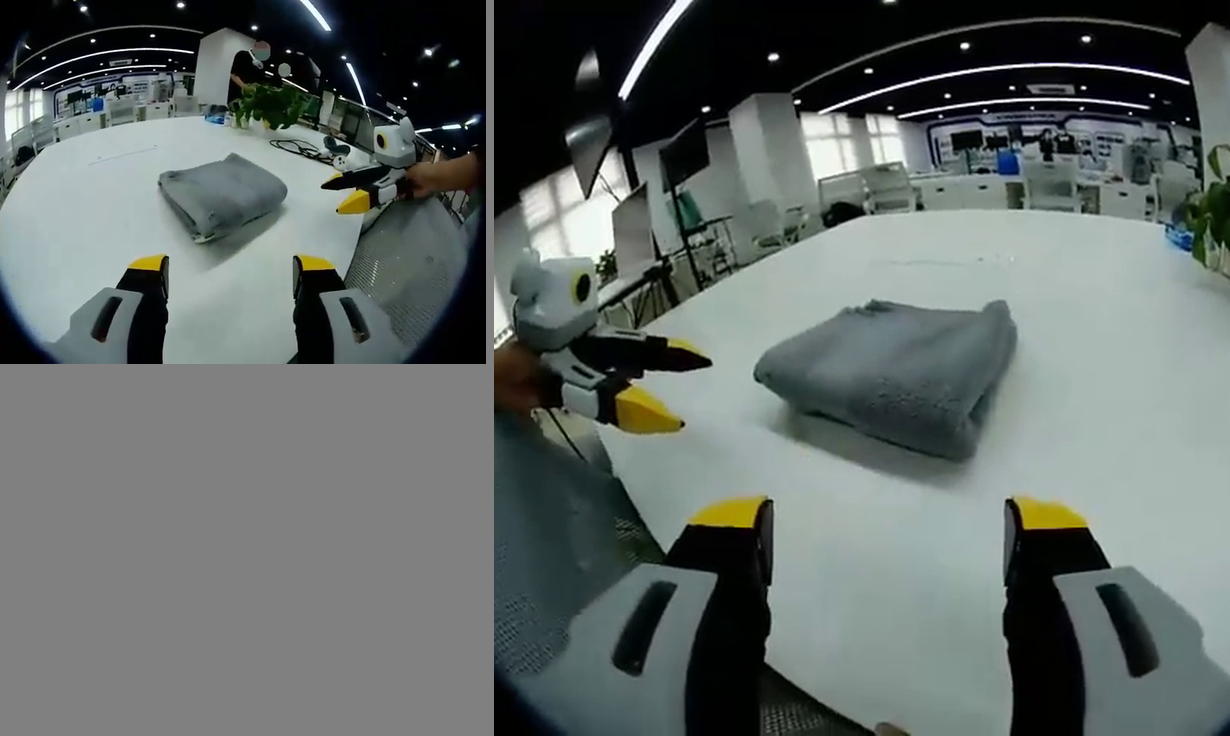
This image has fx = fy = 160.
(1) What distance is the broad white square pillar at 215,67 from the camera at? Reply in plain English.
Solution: The estimated depth of the broad white square pillar at 215,67 from the camera is 276.1 centimetres.
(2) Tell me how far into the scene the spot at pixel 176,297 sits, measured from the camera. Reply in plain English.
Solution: The spot at pixel 176,297 lies at roughly 12.9 centimetres from the camera.
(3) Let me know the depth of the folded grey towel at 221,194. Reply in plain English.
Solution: The folded grey towel at 221,194 is at a depth of 22.1 centimetres.
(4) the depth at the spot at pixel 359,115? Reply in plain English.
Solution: Seen from the camera, the spot at pixel 359,115 lies at a depth of 403.2 centimetres.
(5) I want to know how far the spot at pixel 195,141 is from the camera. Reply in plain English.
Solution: The camera sees the spot at pixel 195,141 at a depth of 56.5 centimetres.
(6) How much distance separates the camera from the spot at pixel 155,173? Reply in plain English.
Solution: The photo places the spot at pixel 155,173 at a depth of 33.2 centimetres.
